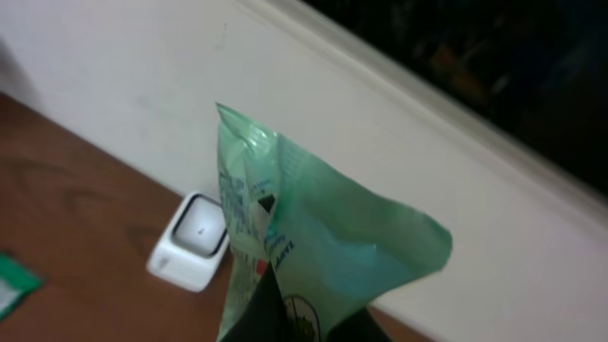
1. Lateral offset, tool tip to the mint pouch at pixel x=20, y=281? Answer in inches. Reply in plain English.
Maybe 13.5 inches to the left.
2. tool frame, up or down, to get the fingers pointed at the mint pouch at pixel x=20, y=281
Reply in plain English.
Go down.
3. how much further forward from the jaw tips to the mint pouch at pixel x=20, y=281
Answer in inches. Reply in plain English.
The mint pouch at pixel x=20, y=281: 8.1 inches.
